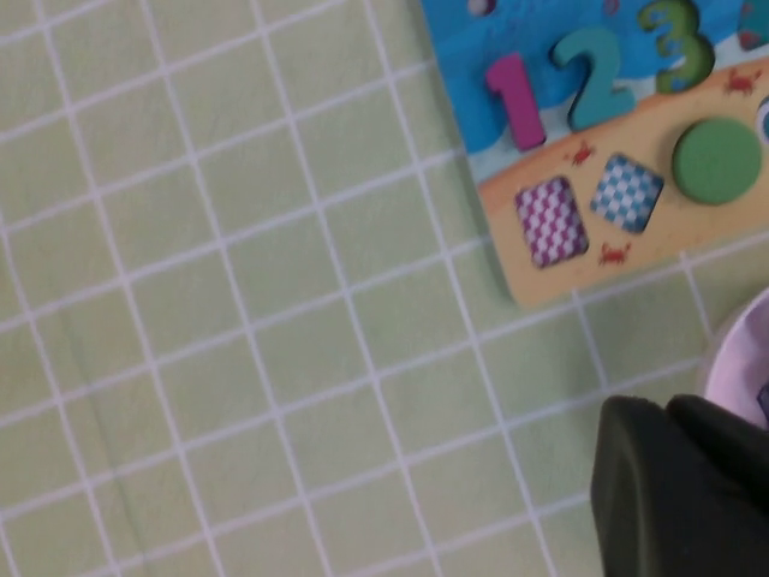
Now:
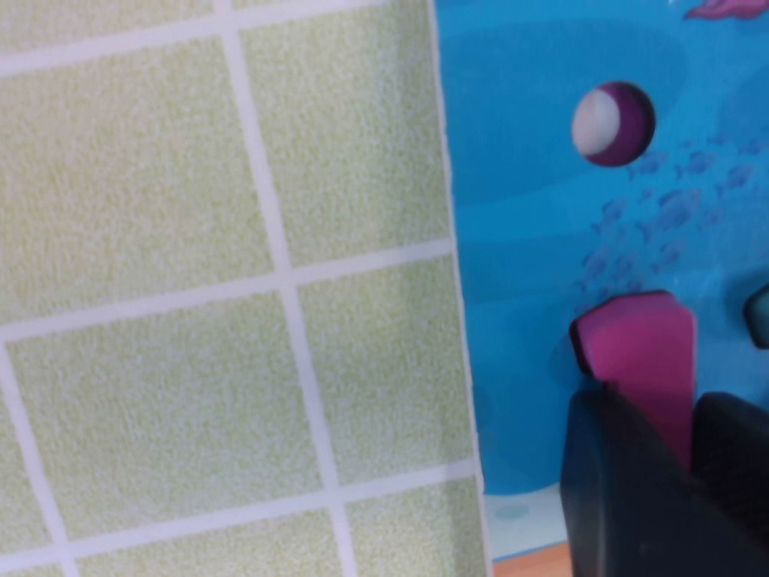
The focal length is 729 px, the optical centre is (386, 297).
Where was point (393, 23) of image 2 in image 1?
out of view
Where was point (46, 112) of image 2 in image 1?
[319, 47]
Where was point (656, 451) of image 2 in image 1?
on the gripper
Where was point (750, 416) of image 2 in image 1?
on the gripper
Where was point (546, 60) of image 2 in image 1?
out of view
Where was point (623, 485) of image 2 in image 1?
on the gripper
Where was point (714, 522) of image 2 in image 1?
on the gripper
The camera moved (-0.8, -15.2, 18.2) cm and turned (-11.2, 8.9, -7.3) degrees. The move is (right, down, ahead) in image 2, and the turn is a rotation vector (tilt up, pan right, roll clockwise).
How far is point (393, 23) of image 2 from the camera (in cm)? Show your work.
In image 1: out of view, so can't triangulate
Estimated depth ≈ 11.3 cm
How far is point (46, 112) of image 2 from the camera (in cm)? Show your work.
In image 1: (319, 47)
Lens distortion: small
Without the rotation = (319, 47) rotated by (11.2, -8.9, 7.3) degrees = (237, -150)
Parallax in y = -150 - 112 = -262 px
Pixels from centre = -150 - 297 = -447 px
Depth = (focal length * move down - pixels from centre * move ahead) / parallax = (729 * (-15.2) - (-447) * 18.2) / (-262) = (-11080.8 - (-8135.4)) / (-262) = -2945.4 / (-262) = 11.2 cm
